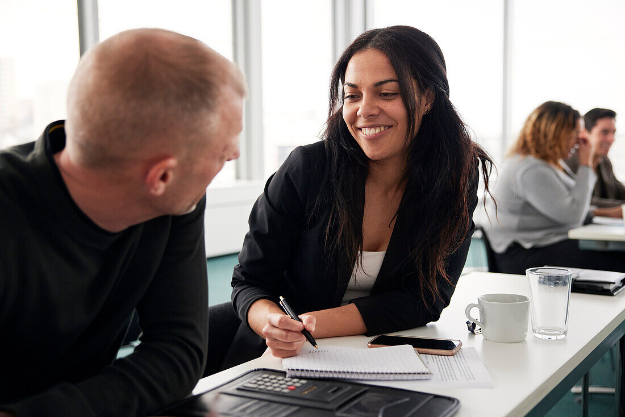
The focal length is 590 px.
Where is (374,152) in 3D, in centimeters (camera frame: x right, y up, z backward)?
(17, 15, -161)

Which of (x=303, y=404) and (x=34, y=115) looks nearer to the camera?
(x=303, y=404)

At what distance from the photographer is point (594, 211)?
3854 millimetres

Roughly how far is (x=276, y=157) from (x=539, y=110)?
12.1 feet

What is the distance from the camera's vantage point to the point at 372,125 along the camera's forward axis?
5.25ft

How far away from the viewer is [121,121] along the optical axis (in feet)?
2.58

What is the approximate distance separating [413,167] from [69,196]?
1023 mm

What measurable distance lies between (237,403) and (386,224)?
0.84 m

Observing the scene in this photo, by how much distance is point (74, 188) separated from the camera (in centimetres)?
86

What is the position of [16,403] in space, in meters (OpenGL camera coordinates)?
(-0.39, -0.26, -0.77)

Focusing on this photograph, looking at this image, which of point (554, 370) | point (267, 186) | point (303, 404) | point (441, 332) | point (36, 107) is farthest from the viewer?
point (36, 107)

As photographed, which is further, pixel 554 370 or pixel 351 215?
pixel 351 215

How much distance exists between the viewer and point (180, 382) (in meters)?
0.95

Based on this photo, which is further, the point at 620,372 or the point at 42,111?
the point at 42,111

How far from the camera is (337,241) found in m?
1.54

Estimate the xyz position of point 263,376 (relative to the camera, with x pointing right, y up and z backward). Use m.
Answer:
(-0.09, -0.29, -1.04)

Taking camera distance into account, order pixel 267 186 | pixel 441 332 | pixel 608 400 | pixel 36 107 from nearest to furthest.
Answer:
pixel 441 332, pixel 267 186, pixel 608 400, pixel 36 107

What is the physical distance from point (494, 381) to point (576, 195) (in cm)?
263

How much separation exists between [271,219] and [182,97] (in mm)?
784

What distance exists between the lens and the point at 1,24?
4227 millimetres

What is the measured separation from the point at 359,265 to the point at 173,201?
78 cm

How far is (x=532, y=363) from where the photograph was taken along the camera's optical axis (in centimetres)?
112

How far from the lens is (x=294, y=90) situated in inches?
268
